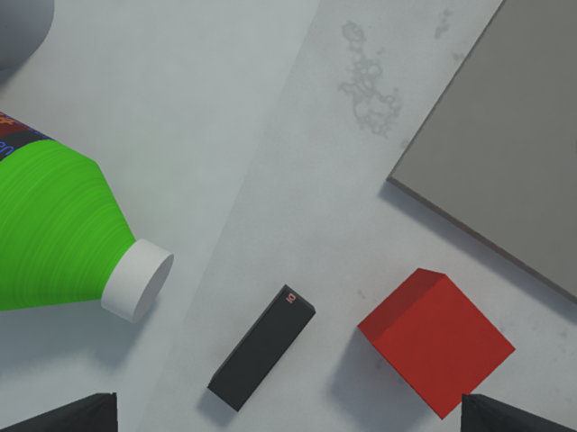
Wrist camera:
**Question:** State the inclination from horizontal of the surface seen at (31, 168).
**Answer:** 43 degrees.

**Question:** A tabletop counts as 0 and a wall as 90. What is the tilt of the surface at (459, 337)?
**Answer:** 0 degrees.

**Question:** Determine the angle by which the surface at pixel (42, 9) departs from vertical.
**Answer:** 0 degrees.

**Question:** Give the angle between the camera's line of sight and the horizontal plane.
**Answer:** 88 degrees.

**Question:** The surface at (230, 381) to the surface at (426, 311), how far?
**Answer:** 84 millimeters.

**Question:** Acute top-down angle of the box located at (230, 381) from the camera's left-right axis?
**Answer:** 52 degrees.

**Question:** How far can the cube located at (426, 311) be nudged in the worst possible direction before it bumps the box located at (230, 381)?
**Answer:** 21 millimeters.

